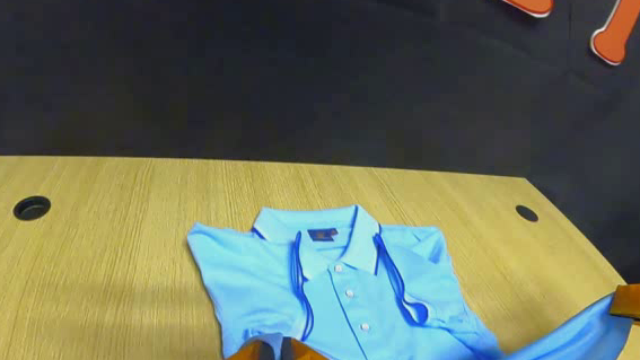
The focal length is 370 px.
### Depth of point (183,165) from the viewer in metres? Round it. Digits only.
0.55

### How far away from the viewer does the light blue polo shirt at (345,295) sit in metres? Round it. Digits only.
0.39

### What's the z-distance of the wooden table at (28,351) from the camera in metres? Round it. Digits only.
0.22

### I'm wondering how far the wooden table at (28,351) is from point (418,235). (Unit: metres) Round it. Digits only.
0.51

### Estimate the extra distance from the camera to point (212,45) compared with point (62,284). (Unit: metres) Round it. Digits only.
0.09

### What's the depth of point (17,314) in this frame in metres? Round it. Digits only.
0.25

### Depth to point (418,235), please. (Unit: metres) Round it. Digits only.
0.50

### i need the depth for point (313,233)
(Unit: metres) Round it. Digits only.
0.47

